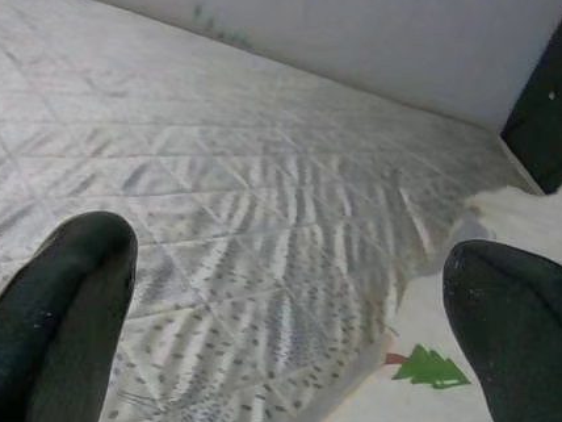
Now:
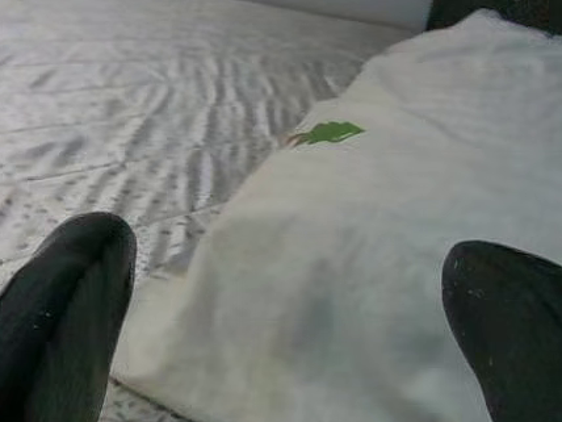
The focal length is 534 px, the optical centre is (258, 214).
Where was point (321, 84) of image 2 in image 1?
[397, 202]
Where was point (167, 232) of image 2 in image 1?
[247, 406]
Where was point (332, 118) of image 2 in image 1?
[433, 344]
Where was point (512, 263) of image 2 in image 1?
on the gripper
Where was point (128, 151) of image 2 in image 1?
[212, 288]
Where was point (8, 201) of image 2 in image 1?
hidden
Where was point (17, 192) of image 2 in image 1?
hidden
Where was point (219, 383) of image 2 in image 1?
out of view
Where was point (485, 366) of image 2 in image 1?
on the gripper
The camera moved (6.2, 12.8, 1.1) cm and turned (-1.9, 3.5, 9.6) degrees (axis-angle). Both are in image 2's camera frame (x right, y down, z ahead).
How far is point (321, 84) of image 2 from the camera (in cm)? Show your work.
Match in image 1: (397, 202)
Lens distortion: small
With the camera's turn undone = (397, 202) rotated by (1.9, -3.5, -9.6) degrees = (358, 165)
Parallax in y = 165 - 84 = 81 px
Pixels from centre = 165 - 214 = -49 px
Depth = (focal length * move down - pixels from centre * move ahead) / parallax = (534 * 12.8 - (-49) * 1.1) / 81 = (6835.2 - (-53.9)) / 81 = 6889.1 / 81 = 85.1 cm
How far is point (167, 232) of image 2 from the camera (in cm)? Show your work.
Match in image 1: (247, 406)
Lens distortion: small
With the camera's turn undone = (247, 406) rotated by (1.9, -3.5, -9.6) degrees = (245, 388)
Parallax in y = 388 - 232 = 156 px
Pixels from centre = 388 - 214 = 174 px
Depth = (focal length * move down - pixels from centre * move ahead) / parallax = (534 * 12.8 - 174 * 1.1) / 156 = (6835.2 - 191.4) / 156 = 6643.8 / 156 = 42.6 cm
